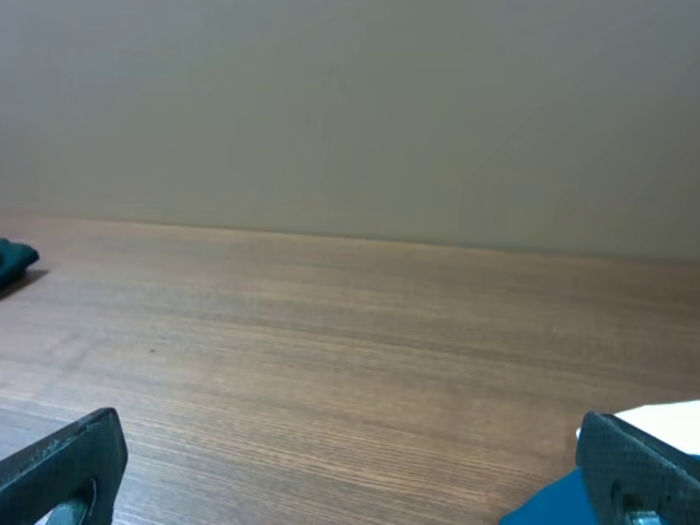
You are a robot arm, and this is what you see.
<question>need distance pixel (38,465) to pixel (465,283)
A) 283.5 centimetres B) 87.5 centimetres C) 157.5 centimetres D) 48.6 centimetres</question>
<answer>D)</answer>
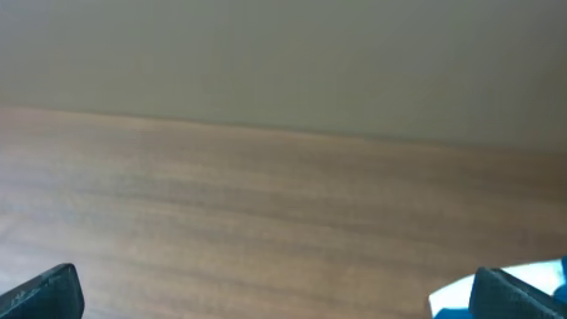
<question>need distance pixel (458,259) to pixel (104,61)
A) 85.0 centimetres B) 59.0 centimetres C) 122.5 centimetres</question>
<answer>B)</answer>
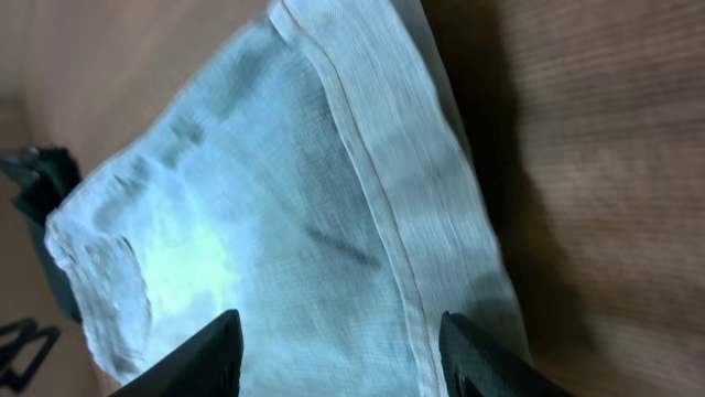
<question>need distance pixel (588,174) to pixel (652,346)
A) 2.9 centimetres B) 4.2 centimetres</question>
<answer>B)</answer>
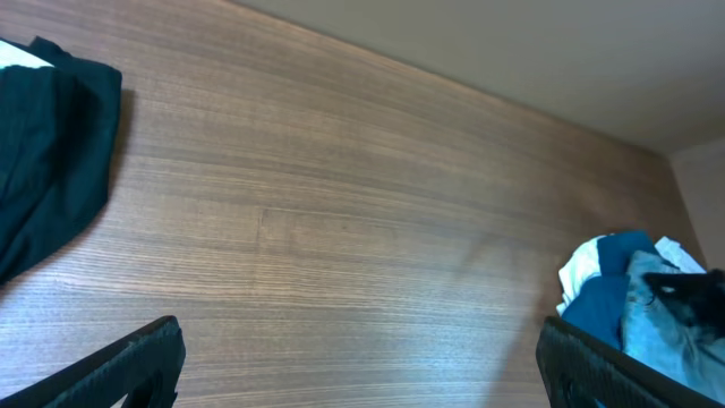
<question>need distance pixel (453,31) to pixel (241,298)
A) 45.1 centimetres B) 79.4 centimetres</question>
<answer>A)</answer>
